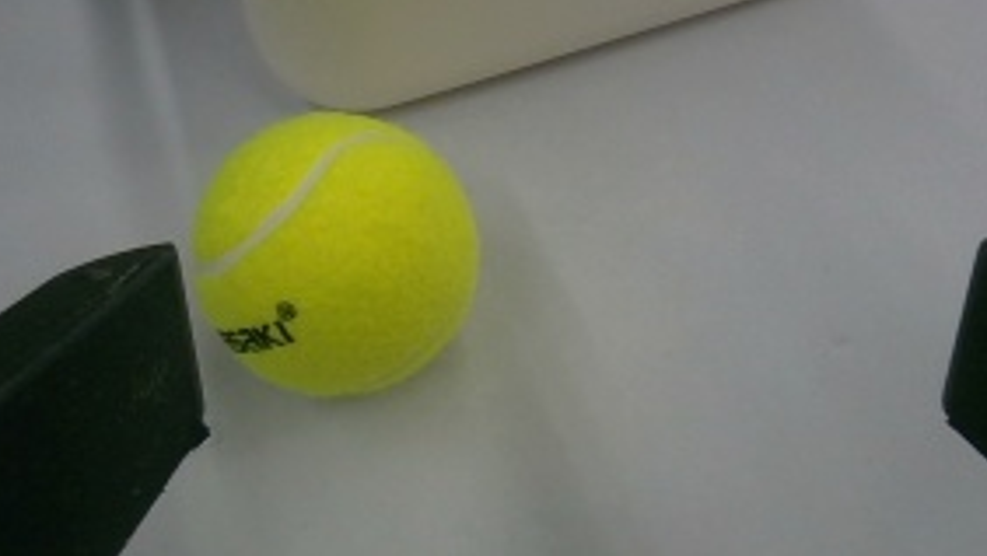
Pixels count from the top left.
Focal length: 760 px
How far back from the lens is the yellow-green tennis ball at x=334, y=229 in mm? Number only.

154

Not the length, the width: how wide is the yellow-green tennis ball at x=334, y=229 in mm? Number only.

61

